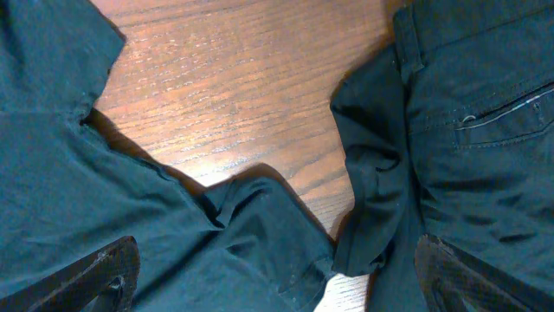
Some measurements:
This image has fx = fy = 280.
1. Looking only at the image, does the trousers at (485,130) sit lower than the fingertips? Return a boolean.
False
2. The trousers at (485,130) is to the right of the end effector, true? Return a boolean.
True
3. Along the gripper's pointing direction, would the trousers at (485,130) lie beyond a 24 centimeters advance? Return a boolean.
False
